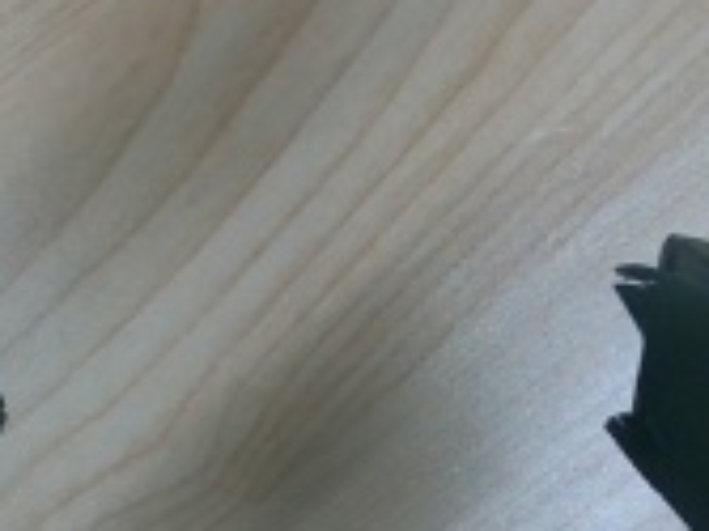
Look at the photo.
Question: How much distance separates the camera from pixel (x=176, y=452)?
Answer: about 155 millimetres

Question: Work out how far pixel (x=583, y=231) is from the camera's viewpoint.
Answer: about 166 millimetres

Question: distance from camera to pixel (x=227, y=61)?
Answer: about 166 millimetres

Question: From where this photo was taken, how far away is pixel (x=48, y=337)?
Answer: about 156 millimetres

